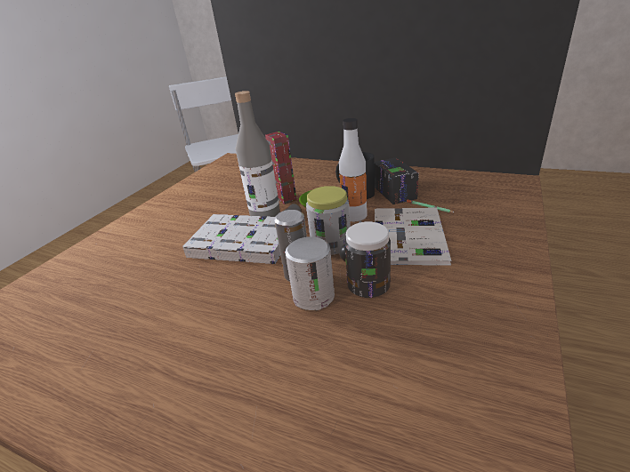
Prompt: Tell me the distance from the viewpoint to the can seen at [310, 273]. Use inches.
Response: 23.7 inches

Prompt: Tell me the distance from the viewpoint to the bottle seen at [353, 172]. Use inches.
Response: 32.5 inches

Prompt: Tell me the distance from the viewpoint to the box seen at [396, 180]. Use inches.
Response: 35.9 inches

Prompt: Tell me the distance from the viewpoint to pixel [424, 244]. Use inches.
Response: 30.3 inches

Prompt: Tell me the distance from the viewpoint to the book seen at [415, 236]. Use inches.
Response: 31.4 inches

Prompt: Tell me the distance from the viewpoint to pixel [260, 190]. Use inches.
Response: 34.1 inches

Prompt: Could you work out the distance between pixel [3, 469] and the box seen at [396, 180]? Use inches.
Response: 62.4 inches

